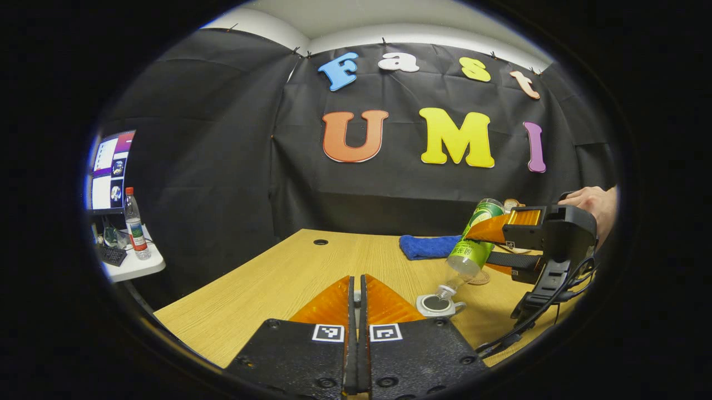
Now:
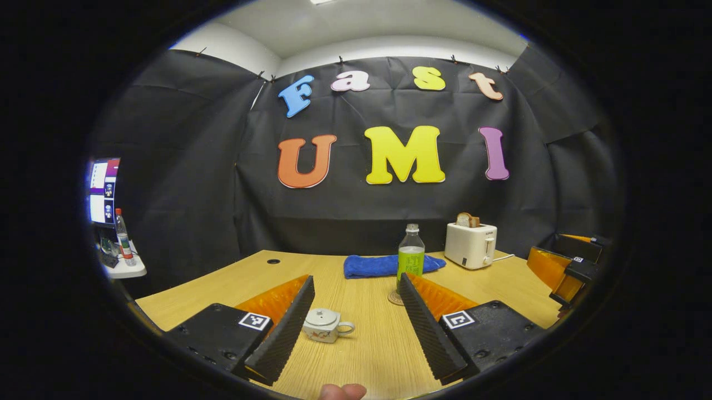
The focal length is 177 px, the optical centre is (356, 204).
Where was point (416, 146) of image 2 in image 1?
[470, 131]
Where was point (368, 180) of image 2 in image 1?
[423, 158]
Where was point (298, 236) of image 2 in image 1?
[345, 215]
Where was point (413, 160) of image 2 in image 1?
[467, 143]
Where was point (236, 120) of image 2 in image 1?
[272, 91]
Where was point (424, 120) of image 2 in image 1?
[475, 107]
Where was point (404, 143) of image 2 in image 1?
[458, 126]
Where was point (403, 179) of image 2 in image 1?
[456, 160]
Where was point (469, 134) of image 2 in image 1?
[514, 126]
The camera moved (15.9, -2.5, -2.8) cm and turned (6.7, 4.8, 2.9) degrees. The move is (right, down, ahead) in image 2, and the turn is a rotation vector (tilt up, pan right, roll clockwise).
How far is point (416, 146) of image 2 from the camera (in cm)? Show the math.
In image 1: (470, 131)
Lens distortion: too large to triangulate
Estimated depth ≈ 70.0 cm
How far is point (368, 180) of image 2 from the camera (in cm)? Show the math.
In image 1: (423, 158)
Lens distortion: too large to triangulate
Estimated depth ≈ 74.0 cm
